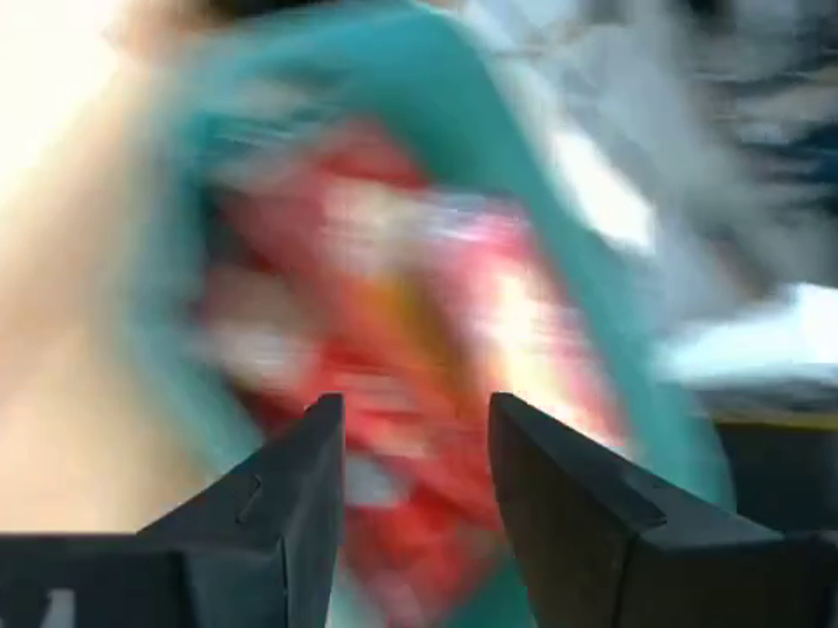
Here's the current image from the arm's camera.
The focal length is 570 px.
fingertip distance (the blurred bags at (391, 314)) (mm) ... 93
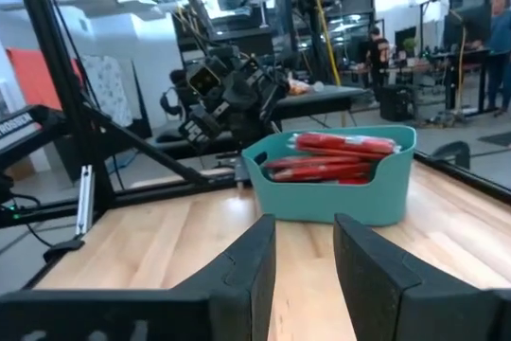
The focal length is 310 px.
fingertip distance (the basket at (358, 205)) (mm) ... 354
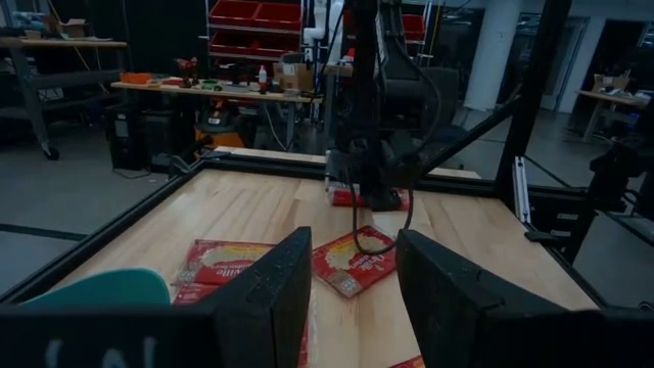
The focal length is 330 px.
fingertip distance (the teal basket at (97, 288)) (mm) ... 263
